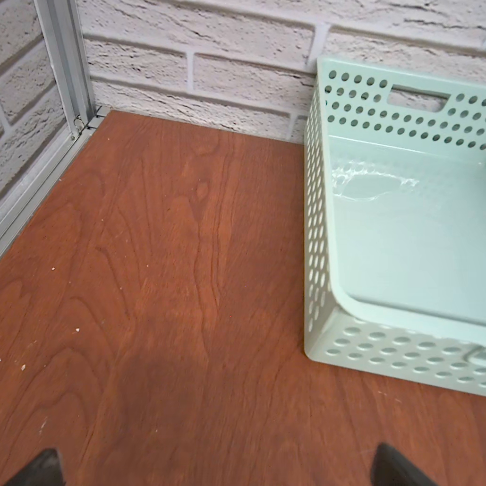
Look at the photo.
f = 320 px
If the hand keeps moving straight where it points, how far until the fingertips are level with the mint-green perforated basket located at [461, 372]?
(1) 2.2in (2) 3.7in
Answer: 2
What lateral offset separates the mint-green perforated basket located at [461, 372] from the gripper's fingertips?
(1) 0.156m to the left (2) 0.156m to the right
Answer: 2
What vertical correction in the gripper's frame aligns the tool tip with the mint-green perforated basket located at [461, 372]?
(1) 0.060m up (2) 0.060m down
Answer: 2
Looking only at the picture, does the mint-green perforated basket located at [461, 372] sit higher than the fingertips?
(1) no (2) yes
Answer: 2
